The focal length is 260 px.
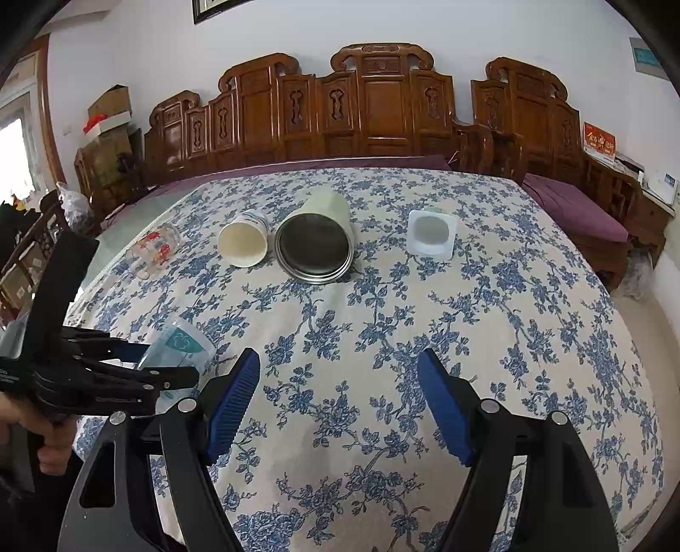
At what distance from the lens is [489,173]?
0.659 metres

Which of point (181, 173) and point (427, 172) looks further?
point (181, 173)

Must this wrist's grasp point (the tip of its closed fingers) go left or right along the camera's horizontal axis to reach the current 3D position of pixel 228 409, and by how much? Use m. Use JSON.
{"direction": "left", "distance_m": 0.037}

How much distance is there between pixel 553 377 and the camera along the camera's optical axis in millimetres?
179

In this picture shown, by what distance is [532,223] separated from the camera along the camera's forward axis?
39.9 cm

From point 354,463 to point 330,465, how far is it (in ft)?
0.057

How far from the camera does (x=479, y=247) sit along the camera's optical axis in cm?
34.5

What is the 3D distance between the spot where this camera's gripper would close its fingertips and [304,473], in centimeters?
10.8

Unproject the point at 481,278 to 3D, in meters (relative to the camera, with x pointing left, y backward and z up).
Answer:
(-0.181, -0.297, 0.010)

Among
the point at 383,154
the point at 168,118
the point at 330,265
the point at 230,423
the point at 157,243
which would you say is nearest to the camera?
the point at 230,423

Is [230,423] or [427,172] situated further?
[427,172]

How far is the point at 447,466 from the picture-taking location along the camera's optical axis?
147 mm

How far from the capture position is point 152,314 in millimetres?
300

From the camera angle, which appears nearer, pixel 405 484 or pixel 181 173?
pixel 405 484

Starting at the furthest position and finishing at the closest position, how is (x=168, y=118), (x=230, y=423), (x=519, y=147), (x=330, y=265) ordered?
(x=168, y=118)
(x=519, y=147)
(x=330, y=265)
(x=230, y=423)

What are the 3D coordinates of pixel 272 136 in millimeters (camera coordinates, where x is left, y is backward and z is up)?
(368, -1249, 835)

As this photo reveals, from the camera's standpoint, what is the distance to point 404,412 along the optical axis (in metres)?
0.187

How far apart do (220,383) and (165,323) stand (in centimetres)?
27.2

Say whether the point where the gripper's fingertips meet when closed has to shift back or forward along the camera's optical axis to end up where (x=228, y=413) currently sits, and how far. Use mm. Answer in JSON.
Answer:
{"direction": "back", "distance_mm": 56}

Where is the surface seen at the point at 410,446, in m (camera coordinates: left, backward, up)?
(-0.054, -0.165, -0.120)

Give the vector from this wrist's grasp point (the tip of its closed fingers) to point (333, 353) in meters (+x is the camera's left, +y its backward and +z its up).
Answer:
(0.006, -0.110, -0.027)

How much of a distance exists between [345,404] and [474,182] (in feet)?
2.018

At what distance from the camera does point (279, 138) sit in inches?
49.00

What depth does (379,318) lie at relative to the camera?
0.266m

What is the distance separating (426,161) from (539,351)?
3.559 feet

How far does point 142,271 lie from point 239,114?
50.94 inches

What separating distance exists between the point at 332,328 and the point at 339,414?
3.62 inches
